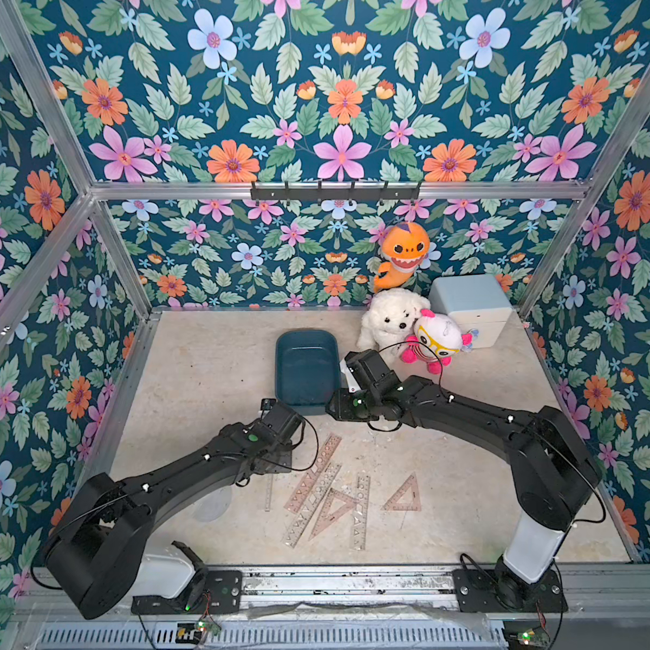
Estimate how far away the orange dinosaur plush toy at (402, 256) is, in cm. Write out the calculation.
Physical size: about 10.5 cm
Endpoints: (382, 253), (423, 260)
Size in the image = sqrt((423 - 382)^2 + (260 - 253)^2) = 42 px
Focal length: about 400 px
Distance = focal length * physical size / size in the image = 400 * 10.5 / 42 = 100.0 cm
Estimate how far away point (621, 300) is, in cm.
88.8
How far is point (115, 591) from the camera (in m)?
0.441
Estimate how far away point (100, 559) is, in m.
0.420
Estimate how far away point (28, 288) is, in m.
0.732
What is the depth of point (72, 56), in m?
0.753
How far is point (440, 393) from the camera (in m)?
0.633
